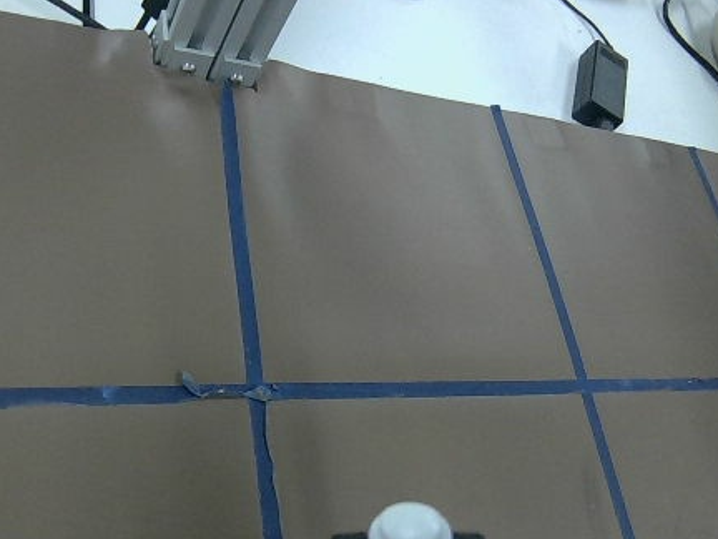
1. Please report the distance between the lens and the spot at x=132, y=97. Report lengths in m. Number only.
0.454
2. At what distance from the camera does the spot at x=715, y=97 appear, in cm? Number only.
96.5
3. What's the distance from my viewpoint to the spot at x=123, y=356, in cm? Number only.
38.7
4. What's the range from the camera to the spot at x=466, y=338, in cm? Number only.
49.4
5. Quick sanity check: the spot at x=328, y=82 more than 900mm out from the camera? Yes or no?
no
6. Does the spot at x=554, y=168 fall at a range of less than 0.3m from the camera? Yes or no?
no
